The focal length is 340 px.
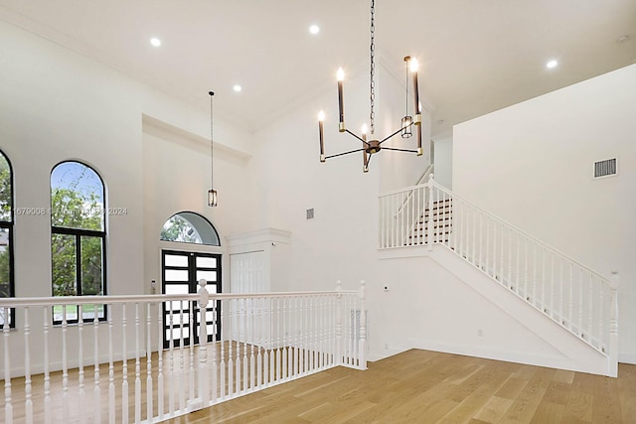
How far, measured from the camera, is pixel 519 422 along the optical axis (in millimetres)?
2734

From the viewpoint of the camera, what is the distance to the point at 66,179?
18.7ft

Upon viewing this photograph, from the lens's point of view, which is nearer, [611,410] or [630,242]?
[611,410]

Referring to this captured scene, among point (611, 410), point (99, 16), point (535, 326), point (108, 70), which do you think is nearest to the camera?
point (611, 410)

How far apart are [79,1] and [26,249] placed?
3.76 m

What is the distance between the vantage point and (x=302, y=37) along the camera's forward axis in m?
5.88

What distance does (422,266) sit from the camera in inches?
219

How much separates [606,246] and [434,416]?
4032mm

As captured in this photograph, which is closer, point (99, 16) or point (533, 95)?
point (99, 16)

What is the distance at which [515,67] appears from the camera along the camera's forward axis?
6852mm

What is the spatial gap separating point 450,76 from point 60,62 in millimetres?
7435

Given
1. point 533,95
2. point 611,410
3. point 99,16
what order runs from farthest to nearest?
point 533,95, point 99,16, point 611,410

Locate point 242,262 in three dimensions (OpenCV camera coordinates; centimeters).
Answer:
(-178, 120, 800)

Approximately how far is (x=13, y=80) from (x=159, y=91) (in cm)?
243

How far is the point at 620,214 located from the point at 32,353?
28.5 ft

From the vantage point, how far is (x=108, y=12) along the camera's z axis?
5.18 metres

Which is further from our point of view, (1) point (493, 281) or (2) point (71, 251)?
(2) point (71, 251)

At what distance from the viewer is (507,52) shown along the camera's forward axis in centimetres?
638

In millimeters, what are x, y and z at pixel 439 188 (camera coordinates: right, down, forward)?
(2015, -395, 5570)

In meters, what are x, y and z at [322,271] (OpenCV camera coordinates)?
(0.09, 1.26, 7.14)

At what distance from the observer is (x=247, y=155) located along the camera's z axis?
9031mm

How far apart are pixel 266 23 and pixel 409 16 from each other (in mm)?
2341

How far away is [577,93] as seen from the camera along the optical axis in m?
5.31
